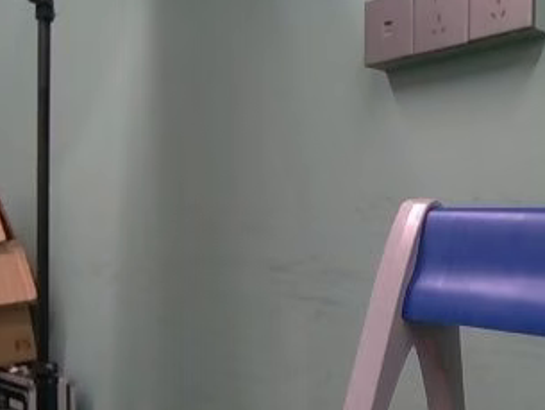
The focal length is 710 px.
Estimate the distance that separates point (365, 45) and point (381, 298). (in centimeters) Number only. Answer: 63.9
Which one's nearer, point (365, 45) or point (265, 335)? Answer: point (365, 45)
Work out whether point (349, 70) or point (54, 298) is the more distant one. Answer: point (54, 298)
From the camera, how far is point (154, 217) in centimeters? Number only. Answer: 150.2
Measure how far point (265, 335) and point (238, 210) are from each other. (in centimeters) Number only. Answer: 22.6
